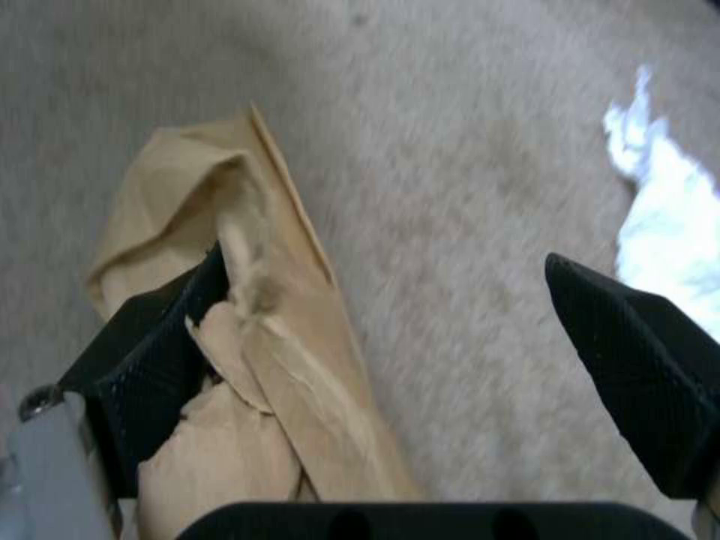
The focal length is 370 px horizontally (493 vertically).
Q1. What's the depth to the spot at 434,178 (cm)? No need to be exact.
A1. 24 cm

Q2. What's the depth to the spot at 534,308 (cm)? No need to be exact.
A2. 21 cm

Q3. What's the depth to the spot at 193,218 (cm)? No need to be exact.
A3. 12 cm

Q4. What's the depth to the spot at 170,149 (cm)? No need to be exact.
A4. 12 cm

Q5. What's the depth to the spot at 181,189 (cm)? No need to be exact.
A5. 11 cm

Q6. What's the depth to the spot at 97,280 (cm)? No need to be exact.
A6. 12 cm

